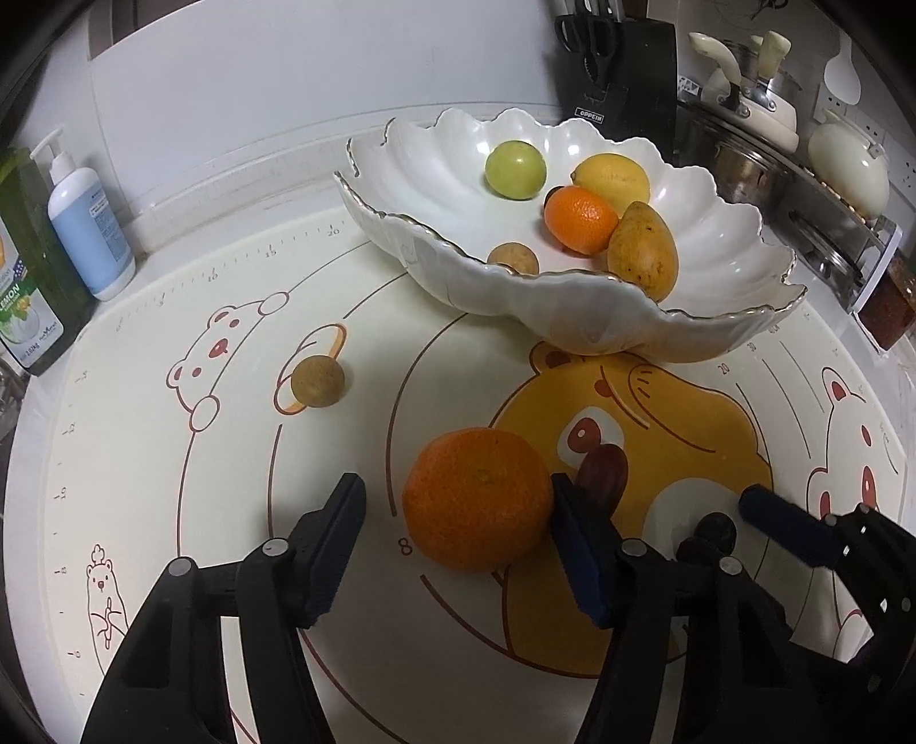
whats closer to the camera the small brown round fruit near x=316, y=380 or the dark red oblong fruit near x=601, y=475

the dark red oblong fruit

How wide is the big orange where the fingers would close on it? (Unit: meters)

0.044 m

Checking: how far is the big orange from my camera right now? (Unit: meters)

0.092 m

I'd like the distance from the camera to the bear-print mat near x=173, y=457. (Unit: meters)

0.128 m

